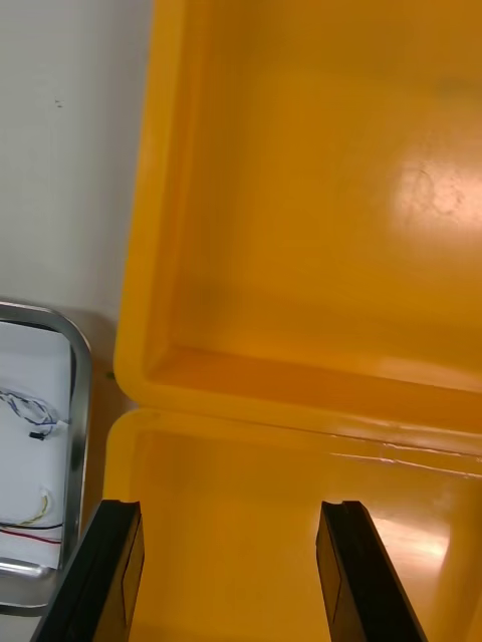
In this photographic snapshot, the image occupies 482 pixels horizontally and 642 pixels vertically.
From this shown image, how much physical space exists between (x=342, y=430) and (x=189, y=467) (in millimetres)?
137

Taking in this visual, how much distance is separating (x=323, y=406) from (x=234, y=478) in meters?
0.121

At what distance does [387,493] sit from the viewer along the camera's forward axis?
32.2cm

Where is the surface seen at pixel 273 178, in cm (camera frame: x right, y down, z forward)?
(2.8, -9.7, 26.9)

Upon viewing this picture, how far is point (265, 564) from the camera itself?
0.337 m

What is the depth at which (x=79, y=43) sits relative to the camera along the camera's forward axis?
0.252 meters

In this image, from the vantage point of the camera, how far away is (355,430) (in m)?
0.240

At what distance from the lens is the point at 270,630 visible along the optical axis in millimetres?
352

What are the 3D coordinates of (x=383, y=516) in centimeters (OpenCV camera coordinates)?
(12.5, 16.3, 32.7)

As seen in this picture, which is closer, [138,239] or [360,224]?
[138,239]

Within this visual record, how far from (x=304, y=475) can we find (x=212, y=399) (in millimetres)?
134

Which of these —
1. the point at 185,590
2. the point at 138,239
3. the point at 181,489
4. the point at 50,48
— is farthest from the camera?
the point at 185,590

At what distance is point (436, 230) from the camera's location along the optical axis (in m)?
0.276

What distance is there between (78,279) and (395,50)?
0.857 ft

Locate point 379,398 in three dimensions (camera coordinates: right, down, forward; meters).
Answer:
(0.099, 0.053, 0.267)

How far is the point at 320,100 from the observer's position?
0.258 meters

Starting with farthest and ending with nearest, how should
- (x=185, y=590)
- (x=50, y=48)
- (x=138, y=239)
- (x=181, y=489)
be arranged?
(x=185, y=590), (x=181, y=489), (x=50, y=48), (x=138, y=239)

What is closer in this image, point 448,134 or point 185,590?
point 448,134

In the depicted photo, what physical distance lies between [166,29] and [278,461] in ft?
0.958

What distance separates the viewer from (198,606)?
0.347 m

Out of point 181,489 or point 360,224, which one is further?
point 181,489

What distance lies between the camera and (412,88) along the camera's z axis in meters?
0.256

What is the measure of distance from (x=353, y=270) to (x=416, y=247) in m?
0.046
